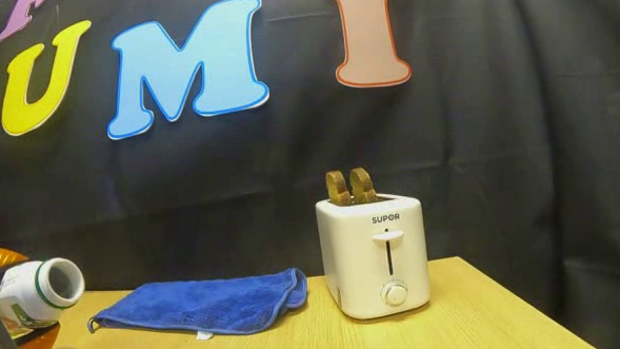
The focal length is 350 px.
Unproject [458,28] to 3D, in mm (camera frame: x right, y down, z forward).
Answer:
(326, -400, 666)

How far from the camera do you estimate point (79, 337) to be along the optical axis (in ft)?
1.318

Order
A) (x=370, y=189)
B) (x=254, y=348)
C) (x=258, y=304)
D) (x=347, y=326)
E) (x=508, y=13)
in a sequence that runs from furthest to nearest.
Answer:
(x=508, y=13) → (x=370, y=189) → (x=258, y=304) → (x=347, y=326) → (x=254, y=348)

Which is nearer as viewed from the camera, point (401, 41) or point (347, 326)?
point (347, 326)

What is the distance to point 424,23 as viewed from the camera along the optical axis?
2.257 ft

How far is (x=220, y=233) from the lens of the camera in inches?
26.17

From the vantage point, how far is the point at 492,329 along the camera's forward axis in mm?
303

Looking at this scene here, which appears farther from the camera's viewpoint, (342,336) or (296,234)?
(296,234)

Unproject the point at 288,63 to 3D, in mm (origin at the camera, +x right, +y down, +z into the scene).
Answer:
(-48, -262, 668)

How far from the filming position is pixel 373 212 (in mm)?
409

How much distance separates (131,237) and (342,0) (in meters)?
0.756

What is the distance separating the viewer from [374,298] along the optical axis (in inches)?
15.81

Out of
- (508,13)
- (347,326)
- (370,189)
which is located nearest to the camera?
(347,326)

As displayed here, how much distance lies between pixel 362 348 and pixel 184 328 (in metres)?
0.270

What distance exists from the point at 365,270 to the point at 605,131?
1.577 feet

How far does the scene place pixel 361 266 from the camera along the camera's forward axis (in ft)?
1.333

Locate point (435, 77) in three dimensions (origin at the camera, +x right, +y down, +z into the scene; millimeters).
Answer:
(268, -253, 686)

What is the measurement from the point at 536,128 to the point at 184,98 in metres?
0.704

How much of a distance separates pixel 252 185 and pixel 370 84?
336mm

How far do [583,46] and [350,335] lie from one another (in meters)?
0.681

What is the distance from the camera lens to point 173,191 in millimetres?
661

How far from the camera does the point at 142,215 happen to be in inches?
26.01
